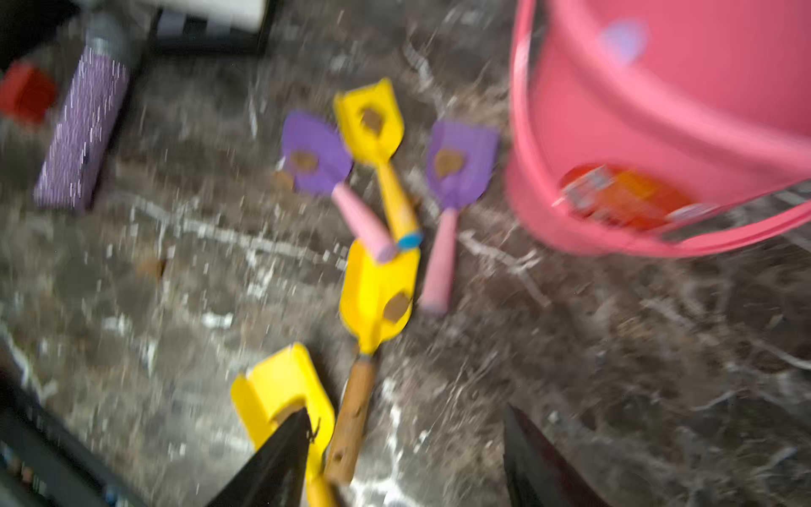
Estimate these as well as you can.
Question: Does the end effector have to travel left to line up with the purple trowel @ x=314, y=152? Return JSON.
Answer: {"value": true}

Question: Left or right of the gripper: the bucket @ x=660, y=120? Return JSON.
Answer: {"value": "right"}

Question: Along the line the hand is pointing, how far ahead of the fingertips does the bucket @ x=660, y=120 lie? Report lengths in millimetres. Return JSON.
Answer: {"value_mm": 78}

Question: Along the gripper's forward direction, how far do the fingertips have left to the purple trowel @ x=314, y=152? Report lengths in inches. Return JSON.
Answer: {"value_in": 11.2}

